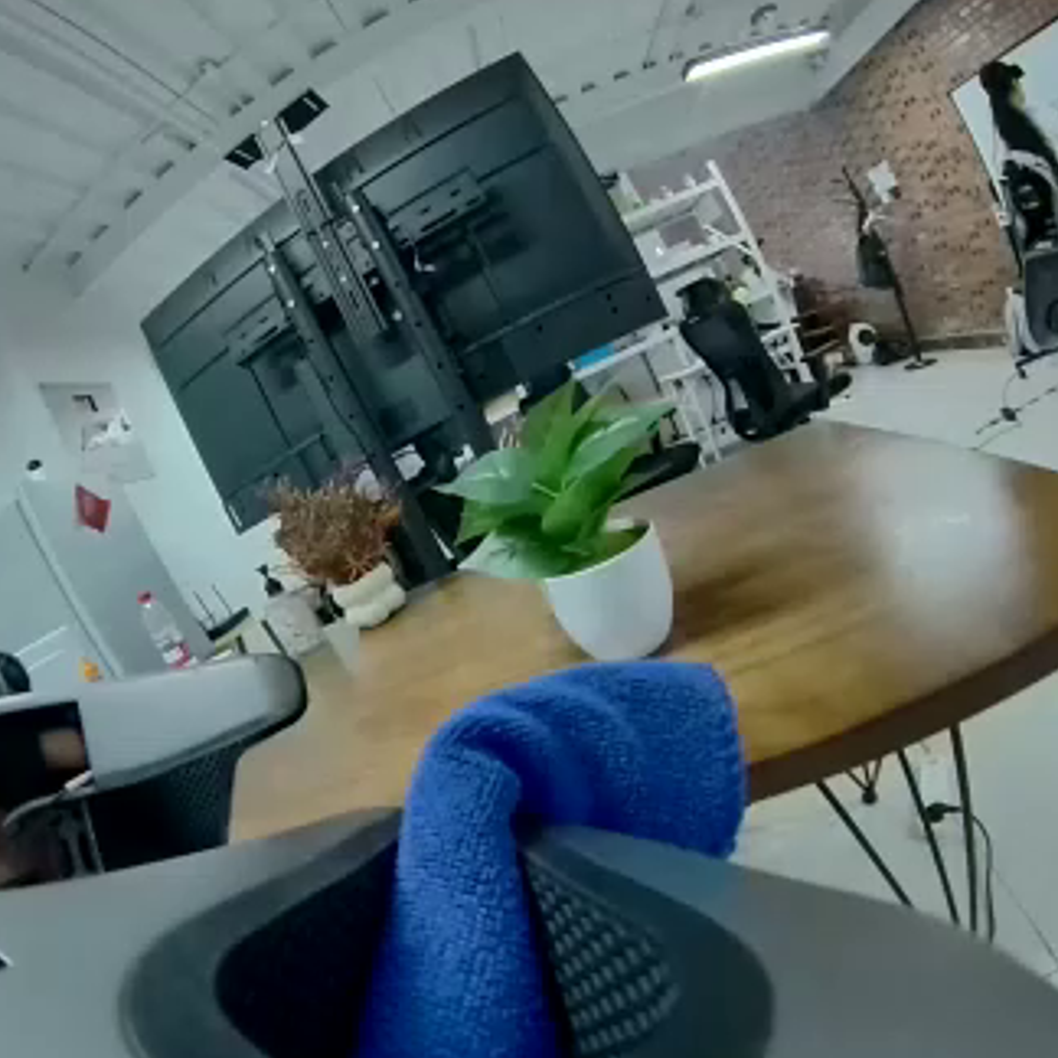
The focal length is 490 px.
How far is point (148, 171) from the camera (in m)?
1.687
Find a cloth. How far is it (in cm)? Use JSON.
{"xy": [625, 749], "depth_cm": 10.9}
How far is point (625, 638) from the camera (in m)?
0.335
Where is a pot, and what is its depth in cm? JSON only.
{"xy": [612, 609], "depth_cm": 32.7}
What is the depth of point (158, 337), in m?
1.137
